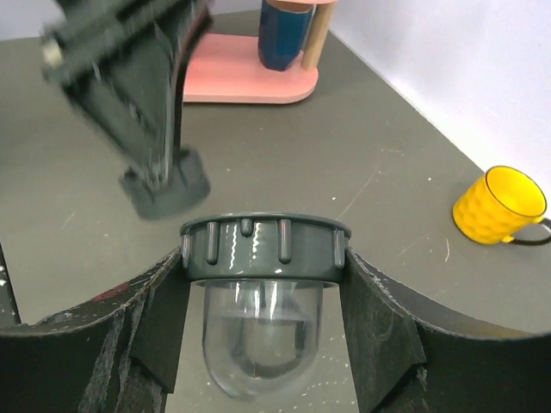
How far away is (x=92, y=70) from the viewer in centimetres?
17.7

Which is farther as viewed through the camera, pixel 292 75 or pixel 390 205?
pixel 292 75

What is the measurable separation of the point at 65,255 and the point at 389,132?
54.2 cm

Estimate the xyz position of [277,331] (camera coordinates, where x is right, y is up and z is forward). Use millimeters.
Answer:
(1, -41, 112)

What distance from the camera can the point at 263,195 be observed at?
479 mm

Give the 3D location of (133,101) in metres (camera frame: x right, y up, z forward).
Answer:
(-0.081, 0.062, 0.192)

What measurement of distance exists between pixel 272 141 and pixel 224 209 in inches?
6.16

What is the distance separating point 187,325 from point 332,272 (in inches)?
11.38

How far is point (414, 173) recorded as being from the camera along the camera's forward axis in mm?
567

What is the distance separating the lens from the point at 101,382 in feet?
0.215

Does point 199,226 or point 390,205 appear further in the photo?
point 390,205

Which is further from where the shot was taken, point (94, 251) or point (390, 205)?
point (390, 205)

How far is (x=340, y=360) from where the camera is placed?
37.1 cm

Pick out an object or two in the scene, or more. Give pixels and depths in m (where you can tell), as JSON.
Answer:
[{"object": "dark ribbed collar", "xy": [263, 249], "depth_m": 0.109}, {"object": "pink rack", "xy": [250, 77], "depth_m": 0.584}, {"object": "yellow mug", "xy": [499, 207], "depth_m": 0.443}, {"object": "clear dome fitting", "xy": [263, 345]}, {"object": "blue cup", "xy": [284, 35], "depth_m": 0.544}]

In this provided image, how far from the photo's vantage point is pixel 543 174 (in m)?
0.553

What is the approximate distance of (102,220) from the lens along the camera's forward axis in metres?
0.412

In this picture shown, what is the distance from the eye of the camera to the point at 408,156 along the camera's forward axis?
1.933ft

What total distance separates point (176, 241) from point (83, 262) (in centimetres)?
10.3
